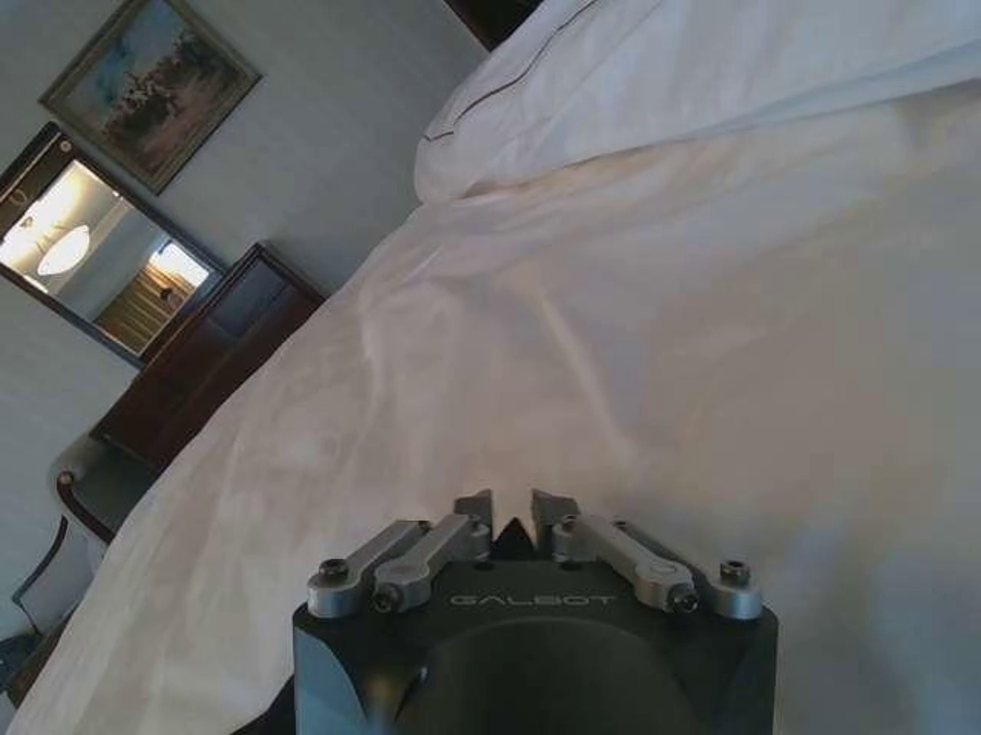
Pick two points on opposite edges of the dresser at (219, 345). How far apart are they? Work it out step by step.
True span ≈ 110.7 cm
Edge pixels: (121, 448), (291, 270)
Span in the image = √((291 − 121)² + (448 − 270)²) = 246 px
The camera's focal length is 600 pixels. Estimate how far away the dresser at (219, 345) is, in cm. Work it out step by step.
Distance from the camera = focal length × true span ÷ span in the image = 600 × 110.7 ÷ 246 = 270.0 cm
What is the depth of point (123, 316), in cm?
291.3
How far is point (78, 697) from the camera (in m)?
0.563
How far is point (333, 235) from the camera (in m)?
3.115
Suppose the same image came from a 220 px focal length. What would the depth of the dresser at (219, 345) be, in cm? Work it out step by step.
Distance from the camera = focal length × true span ÷ span in the image = 220 × 110.7 ÷ 246 = 99.0 cm
